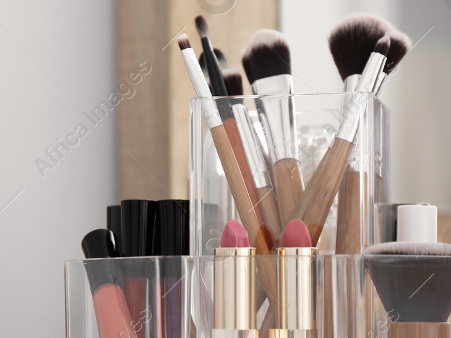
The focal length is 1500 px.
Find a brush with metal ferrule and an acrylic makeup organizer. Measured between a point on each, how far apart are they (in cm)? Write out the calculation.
Brush with metal ferrule: pixel (229, 166), depth ≈ 76.0 cm
Acrylic makeup organizer: pixel (335, 288), depth ≈ 72.2 cm
Gap across the image ≈ 7.4 cm
Depth gap = 76.0 - 72.2 = 3.8 cm
Total distance = √(gap across the image² + depth gap²) = √(7.4² + 3.8²) = 8.3 cm
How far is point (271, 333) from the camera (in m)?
0.721
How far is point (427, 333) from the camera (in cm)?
72.9
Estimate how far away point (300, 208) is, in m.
0.748
